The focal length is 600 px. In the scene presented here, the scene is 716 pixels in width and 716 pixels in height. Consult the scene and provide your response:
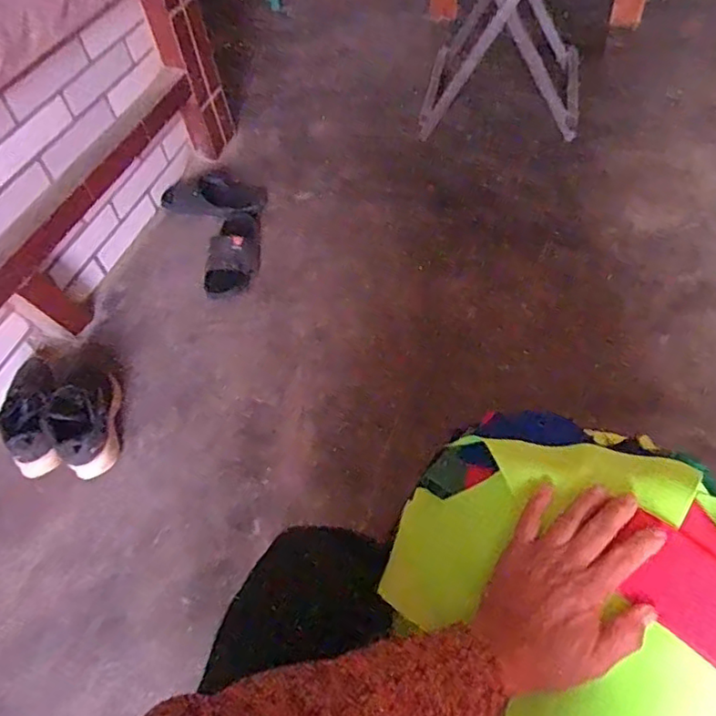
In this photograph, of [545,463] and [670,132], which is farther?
[670,132]

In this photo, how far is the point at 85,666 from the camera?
91.3 centimetres

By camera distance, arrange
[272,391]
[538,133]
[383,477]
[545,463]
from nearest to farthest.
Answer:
[545,463] → [383,477] → [272,391] → [538,133]

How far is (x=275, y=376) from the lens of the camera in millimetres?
1191

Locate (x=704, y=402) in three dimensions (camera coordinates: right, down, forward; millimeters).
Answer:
(599, 73, 1056)

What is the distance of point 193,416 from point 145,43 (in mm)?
869

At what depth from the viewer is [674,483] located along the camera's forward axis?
50.8cm

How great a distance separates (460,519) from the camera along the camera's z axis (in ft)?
1.75

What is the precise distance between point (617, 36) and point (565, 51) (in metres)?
0.54

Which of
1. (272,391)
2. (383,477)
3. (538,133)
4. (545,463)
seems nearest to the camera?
(545,463)

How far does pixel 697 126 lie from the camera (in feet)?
5.22

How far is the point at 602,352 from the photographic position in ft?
3.70

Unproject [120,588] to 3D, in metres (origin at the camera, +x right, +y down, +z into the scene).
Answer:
(-0.375, 0.360, 0.979)

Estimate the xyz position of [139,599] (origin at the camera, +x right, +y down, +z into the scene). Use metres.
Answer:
(-0.340, 0.372, 0.967)

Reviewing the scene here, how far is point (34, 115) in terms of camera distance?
111.4cm

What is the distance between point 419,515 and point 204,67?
54.31 inches

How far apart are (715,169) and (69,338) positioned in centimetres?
157.2

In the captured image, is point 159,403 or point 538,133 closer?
point 159,403

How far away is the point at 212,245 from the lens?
1380 millimetres

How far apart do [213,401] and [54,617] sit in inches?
16.69

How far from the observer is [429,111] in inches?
60.29

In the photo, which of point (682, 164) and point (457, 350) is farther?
point (682, 164)

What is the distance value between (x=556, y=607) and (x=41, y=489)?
937 mm
